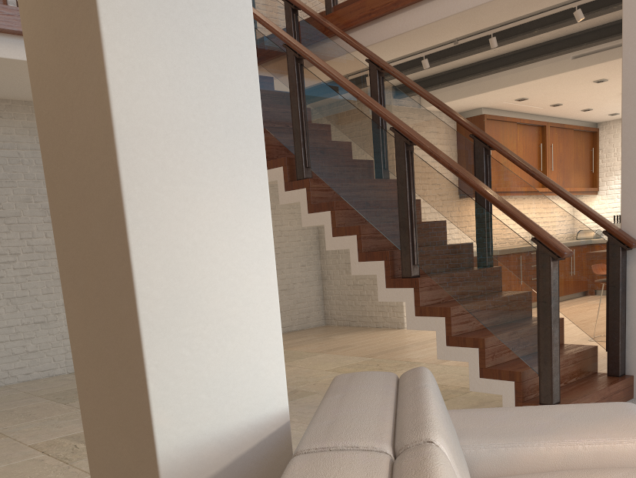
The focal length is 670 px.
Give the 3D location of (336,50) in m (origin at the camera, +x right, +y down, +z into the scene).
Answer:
(0.16, -1.60, 6.29)

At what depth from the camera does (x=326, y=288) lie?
993 cm

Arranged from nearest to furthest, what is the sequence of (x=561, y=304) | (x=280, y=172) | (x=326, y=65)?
(x=561, y=304), (x=326, y=65), (x=280, y=172)

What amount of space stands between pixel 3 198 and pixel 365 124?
421 centimetres

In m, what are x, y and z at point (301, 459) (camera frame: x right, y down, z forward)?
(-0.04, 0.47, 1.39)

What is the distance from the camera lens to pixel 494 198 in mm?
4055

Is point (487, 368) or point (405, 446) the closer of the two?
point (405, 446)

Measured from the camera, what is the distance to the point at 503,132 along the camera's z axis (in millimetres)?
9790

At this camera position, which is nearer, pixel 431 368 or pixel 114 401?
pixel 114 401

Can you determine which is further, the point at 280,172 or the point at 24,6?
the point at 280,172

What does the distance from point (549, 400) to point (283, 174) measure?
8.91ft

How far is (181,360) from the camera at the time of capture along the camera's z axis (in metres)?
1.71

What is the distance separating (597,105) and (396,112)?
5386 mm

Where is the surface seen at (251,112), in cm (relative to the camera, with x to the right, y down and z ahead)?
(-18, -33, 193)

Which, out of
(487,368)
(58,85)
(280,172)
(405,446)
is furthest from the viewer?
(280,172)

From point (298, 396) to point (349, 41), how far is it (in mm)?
3021

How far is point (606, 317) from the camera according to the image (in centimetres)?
448

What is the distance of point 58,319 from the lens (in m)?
7.34

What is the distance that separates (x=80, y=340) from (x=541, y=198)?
375 centimetres

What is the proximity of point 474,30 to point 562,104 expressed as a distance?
13.4 ft

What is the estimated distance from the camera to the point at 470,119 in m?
9.60

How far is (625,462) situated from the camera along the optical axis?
209cm

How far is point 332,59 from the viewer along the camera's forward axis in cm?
633
